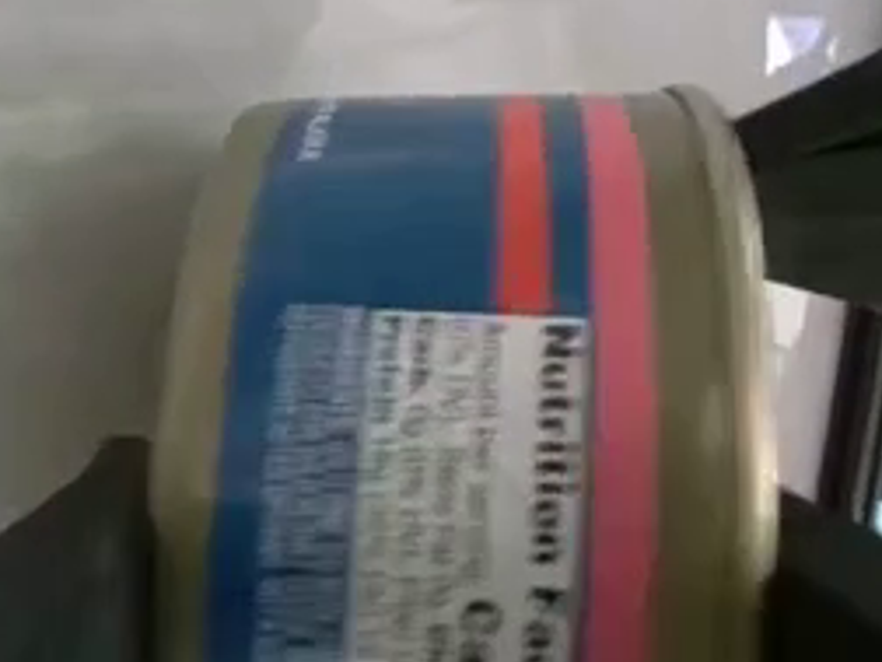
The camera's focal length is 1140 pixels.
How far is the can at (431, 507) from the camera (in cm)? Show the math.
Physical size ~ 4.5 cm
Edge pixels: (156, 516), (775, 498)
Size in the image = sqrt((775 - 156)**2 + (516 - 498)**2) = 619 px
Distance from the camera = focal length * physical size / size in the image = 1140 * 4.5 / 619 = 8.3 cm
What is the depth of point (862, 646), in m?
0.069
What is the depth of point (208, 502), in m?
0.085
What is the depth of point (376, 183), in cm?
9.4
